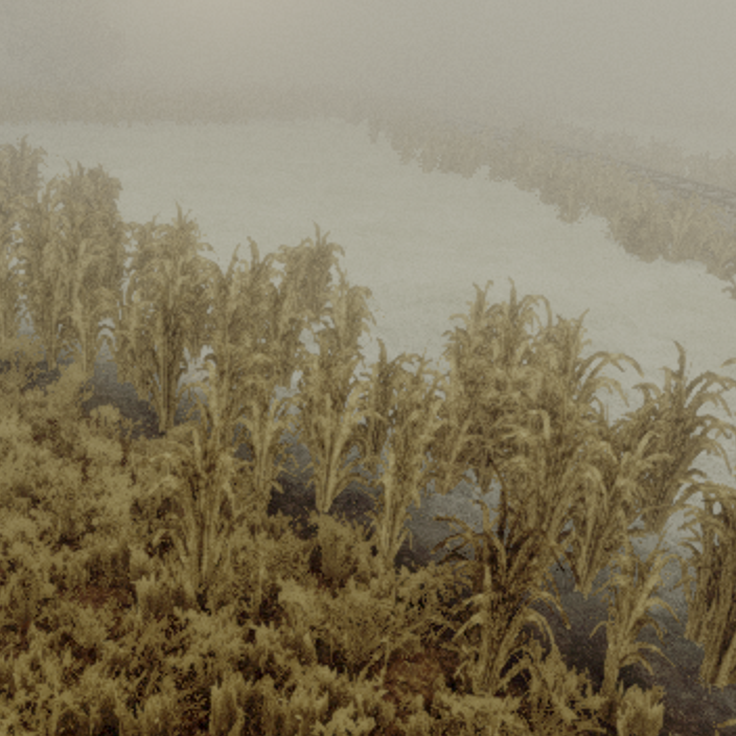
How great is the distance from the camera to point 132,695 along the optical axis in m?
4.68

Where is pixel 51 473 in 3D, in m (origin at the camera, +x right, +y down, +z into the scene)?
(-3.15, 1.04, 6.39)

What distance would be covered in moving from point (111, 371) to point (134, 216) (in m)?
9.85

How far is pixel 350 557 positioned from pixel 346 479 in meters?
0.88

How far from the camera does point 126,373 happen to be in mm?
8460

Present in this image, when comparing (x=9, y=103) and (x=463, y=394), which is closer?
(x=463, y=394)

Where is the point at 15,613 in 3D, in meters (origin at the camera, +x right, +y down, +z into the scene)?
(-2.77, 1.91, 5.15)

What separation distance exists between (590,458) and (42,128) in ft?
108

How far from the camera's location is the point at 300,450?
817cm

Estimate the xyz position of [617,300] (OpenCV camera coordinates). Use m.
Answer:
(5.31, -1.63, 15.77)

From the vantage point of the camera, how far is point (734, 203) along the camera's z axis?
69.7ft

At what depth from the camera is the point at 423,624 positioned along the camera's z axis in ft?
19.4

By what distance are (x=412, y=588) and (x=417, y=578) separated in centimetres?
15

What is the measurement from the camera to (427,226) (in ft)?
66.5

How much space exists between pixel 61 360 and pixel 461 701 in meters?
7.00

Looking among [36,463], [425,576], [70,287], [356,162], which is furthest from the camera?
[356,162]

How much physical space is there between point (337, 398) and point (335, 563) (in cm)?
150

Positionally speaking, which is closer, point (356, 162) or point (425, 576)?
point (425, 576)

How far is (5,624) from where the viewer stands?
206 inches

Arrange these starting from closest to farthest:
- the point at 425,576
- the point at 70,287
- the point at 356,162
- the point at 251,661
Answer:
the point at 251,661 < the point at 425,576 < the point at 70,287 < the point at 356,162

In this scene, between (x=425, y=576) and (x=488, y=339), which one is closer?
(x=425, y=576)
